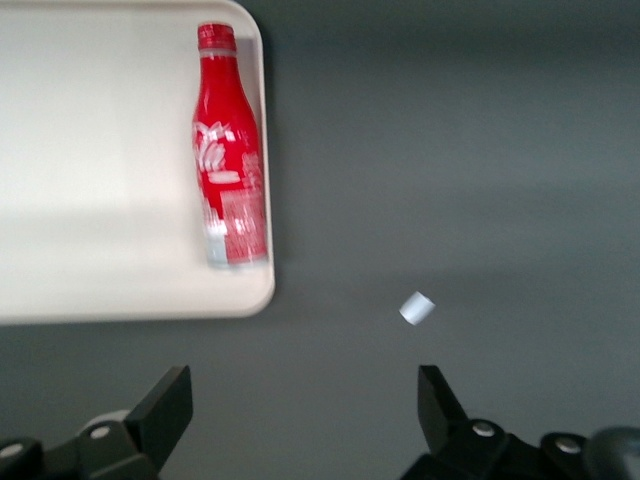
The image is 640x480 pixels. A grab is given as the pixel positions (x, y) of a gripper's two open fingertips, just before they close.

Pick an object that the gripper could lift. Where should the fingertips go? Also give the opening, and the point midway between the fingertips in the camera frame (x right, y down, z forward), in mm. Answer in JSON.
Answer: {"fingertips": [[186, 162], [274, 158]], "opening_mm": 76, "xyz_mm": [-81, -69, 333]}

